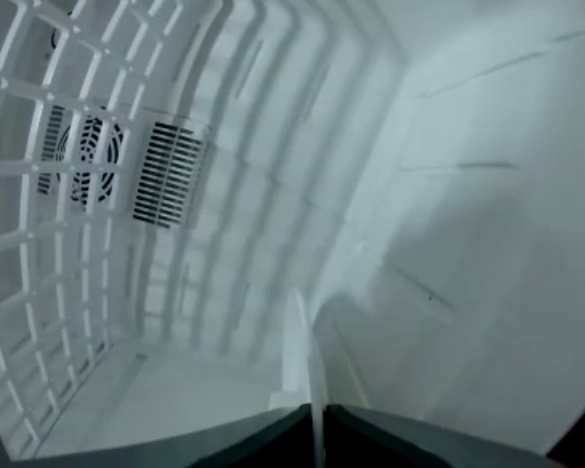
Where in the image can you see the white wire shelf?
(77,159)

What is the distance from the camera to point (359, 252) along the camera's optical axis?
18.2cm

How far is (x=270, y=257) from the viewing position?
0.216 m

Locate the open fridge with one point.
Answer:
(491, 193)

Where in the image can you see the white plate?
(300,346)

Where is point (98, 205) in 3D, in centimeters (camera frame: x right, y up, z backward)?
(-15.7, 2.9, -17.5)

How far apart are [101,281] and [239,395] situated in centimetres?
16.6

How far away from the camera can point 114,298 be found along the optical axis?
20.6 cm

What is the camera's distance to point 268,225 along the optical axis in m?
0.213

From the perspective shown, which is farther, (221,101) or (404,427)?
(221,101)

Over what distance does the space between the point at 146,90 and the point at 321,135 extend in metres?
0.151

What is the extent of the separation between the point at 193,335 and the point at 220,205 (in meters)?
0.134

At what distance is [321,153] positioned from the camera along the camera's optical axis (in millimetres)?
203

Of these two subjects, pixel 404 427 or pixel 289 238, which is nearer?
pixel 404 427

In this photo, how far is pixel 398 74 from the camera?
0.191 metres

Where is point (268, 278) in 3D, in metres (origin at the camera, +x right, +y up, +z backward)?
(-0.022, -0.040, -0.219)

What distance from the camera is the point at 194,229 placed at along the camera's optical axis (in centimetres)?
21.3

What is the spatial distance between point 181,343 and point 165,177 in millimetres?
165

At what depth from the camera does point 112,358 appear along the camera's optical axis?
0.629 feet
